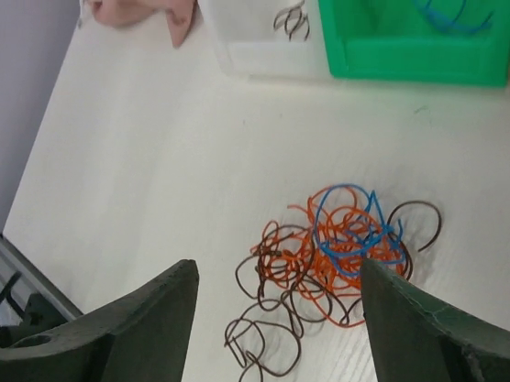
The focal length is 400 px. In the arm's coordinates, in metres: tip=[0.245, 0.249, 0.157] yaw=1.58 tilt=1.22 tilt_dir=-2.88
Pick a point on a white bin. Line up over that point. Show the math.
White bin: pixel (257, 50)
Spot straight below the gripper: (400, 291)
Gap right in the picture: about -0.089 m
Gap up in the picture: about 0.200 m
Picture right, in the arm's axes = (cos(yaw), sin(yaw)) = (cos(1.58), sin(1.58)) = (-0.009, 1.000)
Picture up, in the arm's axes = (-sin(yaw), cos(yaw)) = (-1.000, -0.009)
Move = gap right * picture right + gap up * picture up = -0.089 * (-0.009, 1.000) + 0.200 * (-1.000, -0.009) = (-0.199, -0.091) m
Goal = tip + move = (0.245, 0.249) + (-0.199, -0.091) = (0.046, 0.158) m
Distance to move = sqrt((-0.199)^2 + (-0.091)^2) = 0.219 m
Already lined up (within 0.02 m)? 0.219 >= 0.02, so no
